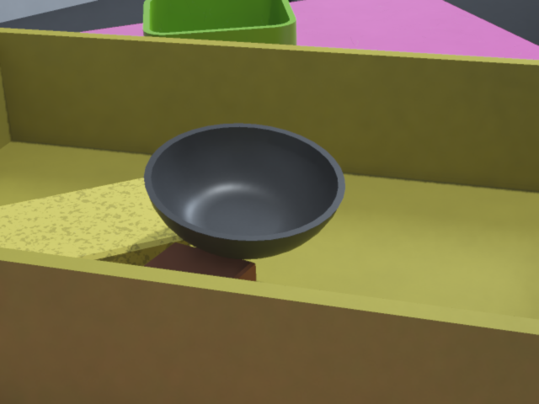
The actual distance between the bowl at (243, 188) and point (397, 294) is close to 8.6 centimetres.
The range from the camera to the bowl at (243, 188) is 45.8 centimetres.
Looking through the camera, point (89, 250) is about 45.5 centimetres away.
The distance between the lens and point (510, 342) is 31.1 centimetres.
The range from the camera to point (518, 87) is 53.4 centimetres.
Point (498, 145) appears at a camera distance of 55.2 centimetres.
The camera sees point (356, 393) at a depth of 33.8 centimetres.
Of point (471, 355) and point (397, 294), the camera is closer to point (471, 355).
